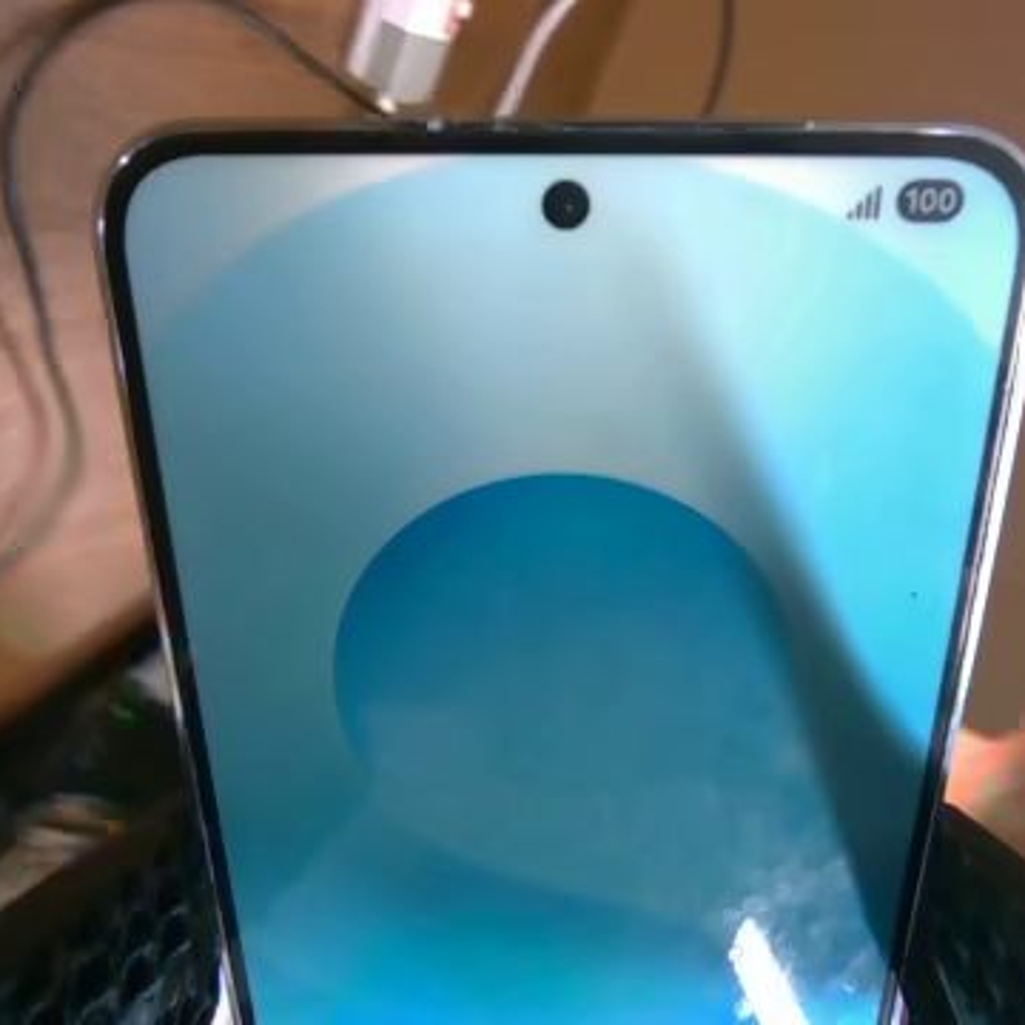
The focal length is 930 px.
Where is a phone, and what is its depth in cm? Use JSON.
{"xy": [573, 380], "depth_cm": 7.2}
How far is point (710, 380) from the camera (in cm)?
7.2
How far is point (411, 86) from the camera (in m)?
0.450
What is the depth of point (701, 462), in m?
0.074
